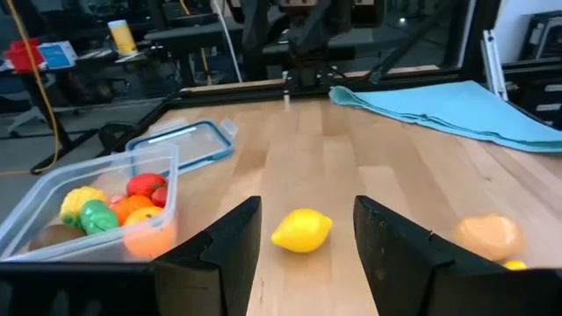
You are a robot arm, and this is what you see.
closer_to_gripper the tupperware at (104, 172) or the green toy vegetable at (98, 218): green toy vegetable
forward fingertip travel left to the lemon at (299, 235) (centimetres): 13.9
Image-frame vertical shift to point the jaws at the lemon at (299, 235): down
